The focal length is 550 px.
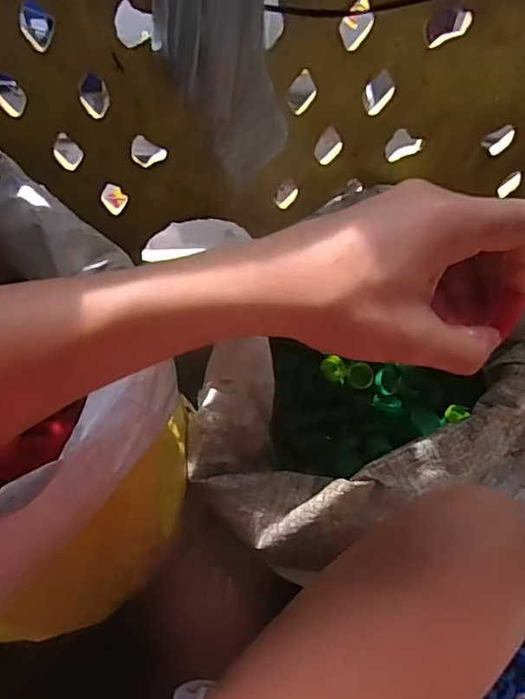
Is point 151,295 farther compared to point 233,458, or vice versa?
point 233,458

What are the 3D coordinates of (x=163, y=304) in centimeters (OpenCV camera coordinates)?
(-4.3, -1.9, 23.5)

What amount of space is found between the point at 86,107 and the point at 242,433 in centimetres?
37.3

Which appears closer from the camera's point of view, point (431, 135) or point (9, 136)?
point (9, 136)

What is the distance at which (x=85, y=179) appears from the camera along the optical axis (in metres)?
0.633

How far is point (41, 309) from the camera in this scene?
22.9cm

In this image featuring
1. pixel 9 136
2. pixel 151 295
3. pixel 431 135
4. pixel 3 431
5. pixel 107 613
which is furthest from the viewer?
pixel 431 135

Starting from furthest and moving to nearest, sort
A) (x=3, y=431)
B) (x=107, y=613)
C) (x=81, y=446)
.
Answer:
(x=107, y=613) → (x=81, y=446) → (x=3, y=431)

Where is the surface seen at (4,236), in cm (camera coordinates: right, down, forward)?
(-23.6, -10.2, 49.4)

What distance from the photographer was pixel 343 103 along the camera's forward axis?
59.6 centimetres

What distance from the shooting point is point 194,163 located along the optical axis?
2.050 ft

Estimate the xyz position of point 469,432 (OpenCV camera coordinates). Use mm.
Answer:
(210, 87, 577)

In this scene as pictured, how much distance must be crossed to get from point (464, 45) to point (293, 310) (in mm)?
453

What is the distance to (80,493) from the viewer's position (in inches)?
13.84

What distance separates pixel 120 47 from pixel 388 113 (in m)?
0.281

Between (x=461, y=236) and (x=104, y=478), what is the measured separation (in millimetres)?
266

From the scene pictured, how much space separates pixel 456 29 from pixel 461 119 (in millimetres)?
105

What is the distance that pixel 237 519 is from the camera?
56.8 centimetres

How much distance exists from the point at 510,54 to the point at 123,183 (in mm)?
419

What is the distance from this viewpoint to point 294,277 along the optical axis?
0.786 feet

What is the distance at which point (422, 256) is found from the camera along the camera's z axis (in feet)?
0.781

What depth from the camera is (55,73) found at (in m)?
0.527

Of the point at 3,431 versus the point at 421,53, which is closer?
the point at 3,431
